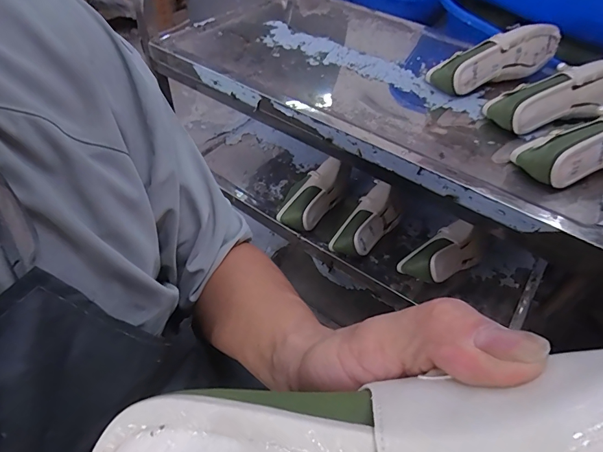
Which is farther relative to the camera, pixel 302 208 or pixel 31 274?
pixel 302 208

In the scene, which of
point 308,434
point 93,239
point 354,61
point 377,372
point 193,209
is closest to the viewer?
point 308,434

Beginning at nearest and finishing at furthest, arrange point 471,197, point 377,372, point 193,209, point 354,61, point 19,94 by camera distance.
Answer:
point 377,372 < point 19,94 < point 193,209 < point 471,197 < point 354,61

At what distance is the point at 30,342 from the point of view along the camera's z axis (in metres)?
0.200

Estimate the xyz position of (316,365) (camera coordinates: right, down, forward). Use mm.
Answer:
(6, 56, 156)

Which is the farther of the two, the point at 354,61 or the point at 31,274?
the point at 354,61

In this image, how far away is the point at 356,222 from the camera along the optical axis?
769 millimetres

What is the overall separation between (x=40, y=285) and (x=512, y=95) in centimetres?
62.6

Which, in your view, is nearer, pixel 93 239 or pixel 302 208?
pixel 93 239

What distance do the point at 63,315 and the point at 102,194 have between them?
7.0cm

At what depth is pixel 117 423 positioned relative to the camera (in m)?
0.123

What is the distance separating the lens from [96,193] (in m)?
0.224

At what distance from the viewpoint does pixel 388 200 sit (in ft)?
2.569

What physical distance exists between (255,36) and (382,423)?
0.819 metres

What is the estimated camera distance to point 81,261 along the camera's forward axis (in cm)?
22.4

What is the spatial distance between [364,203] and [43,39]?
65.7 centimetres

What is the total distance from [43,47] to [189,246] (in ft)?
0.540

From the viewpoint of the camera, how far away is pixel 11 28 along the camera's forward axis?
20.0 cm

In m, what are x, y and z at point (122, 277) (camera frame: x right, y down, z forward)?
(-0.112, 0.032, 0.242)

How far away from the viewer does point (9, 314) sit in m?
0.195

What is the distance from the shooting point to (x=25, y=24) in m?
0.204

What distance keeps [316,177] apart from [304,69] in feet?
0.751

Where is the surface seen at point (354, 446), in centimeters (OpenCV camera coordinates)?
(1.5, 6.0, 10.6)
